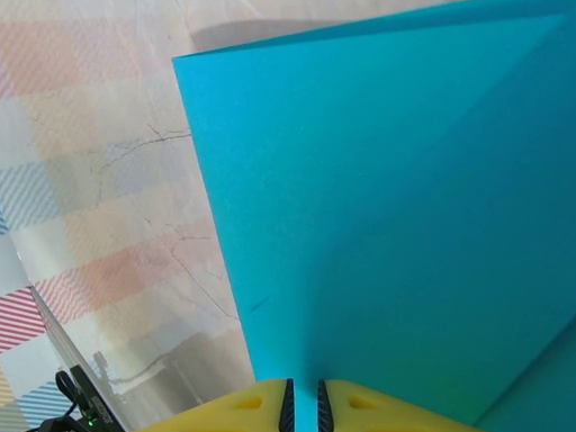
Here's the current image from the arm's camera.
[request] Give me the depth of the spot at (x=173, y=191).
Options: 4.9in | 7.3in | 3.2in | 2.2in
[reply] 4.9in
[request] Tell me the distance between the spot at (x=176, y=322) and the spot at (x=100, y=163).
Options: 1.3in | 0.7in | 2.6in | 4.9in
[reply] 2.6in
[request] Work out how far the spot at (x=3, y=241) is from the camera's viewpoint.
Options: 36.0in | 24.4in | 16.6in
[reply] 24.4in
[request] Give me the depth of the spot at (x=176, y=322).
Options: 6.4in | 3.1in
[reply] 6.4in
[request] How far away from the viewer does the spot at (x=125, y=190) sit?
Options: 26.5in | 55.1in | 12.7in | 6.1in
[reply] 6.1in
[request] At what distance from the camera does the spot at (x=192, y=291) appear?
Options: 3.3in | 2.0in | 5.5in | 9.0in
[reply] 5.5in
